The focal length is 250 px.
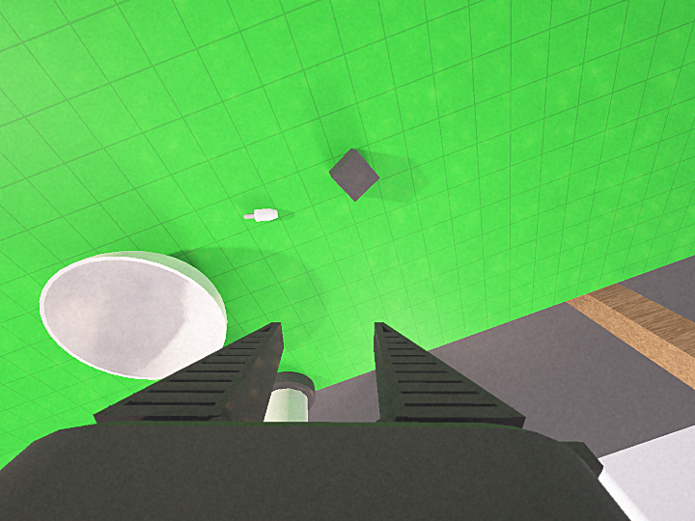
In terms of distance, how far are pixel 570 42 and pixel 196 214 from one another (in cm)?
38.1

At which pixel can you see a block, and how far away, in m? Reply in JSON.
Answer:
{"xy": [353, 175], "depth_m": 0.224}

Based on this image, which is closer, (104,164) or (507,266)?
(104,164)

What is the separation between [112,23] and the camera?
180 mm

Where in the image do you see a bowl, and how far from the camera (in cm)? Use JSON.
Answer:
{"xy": [134, 314], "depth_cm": 28.1}

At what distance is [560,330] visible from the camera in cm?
182.7

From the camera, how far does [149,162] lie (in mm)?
223

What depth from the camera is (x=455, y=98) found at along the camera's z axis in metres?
0.236

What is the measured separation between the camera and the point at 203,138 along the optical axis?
0.723 ft

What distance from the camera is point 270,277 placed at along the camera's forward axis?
0.295 m

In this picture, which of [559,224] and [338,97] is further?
[559,224]

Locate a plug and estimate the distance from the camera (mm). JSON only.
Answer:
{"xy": [262, 214], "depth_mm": 248}

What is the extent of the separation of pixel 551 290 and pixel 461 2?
0.372 m

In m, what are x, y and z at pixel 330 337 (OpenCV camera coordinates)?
(-0.023, 0.107, 0.353)

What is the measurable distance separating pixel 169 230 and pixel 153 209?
0.022 m

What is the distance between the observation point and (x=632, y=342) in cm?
112.4

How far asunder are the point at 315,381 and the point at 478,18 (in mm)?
456

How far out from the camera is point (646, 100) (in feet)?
0.867

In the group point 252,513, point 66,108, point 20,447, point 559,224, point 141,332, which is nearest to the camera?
point 252,513

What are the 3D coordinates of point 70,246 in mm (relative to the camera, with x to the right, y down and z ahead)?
(-267, -14, 245)
